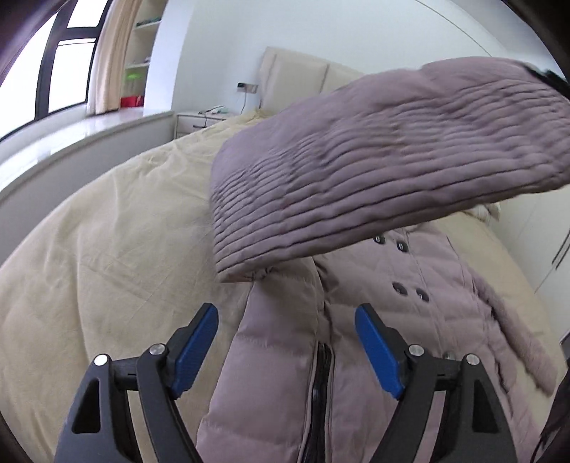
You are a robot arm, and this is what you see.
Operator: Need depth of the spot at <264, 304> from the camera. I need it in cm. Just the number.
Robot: 19.6
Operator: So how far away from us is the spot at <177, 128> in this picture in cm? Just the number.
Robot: 142.7
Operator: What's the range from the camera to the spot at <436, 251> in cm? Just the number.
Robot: 34.8
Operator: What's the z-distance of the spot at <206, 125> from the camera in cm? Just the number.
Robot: 139.9
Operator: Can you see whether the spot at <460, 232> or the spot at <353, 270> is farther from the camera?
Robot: spot at <460, 232>
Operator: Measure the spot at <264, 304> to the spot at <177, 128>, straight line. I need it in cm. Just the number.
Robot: 180.7
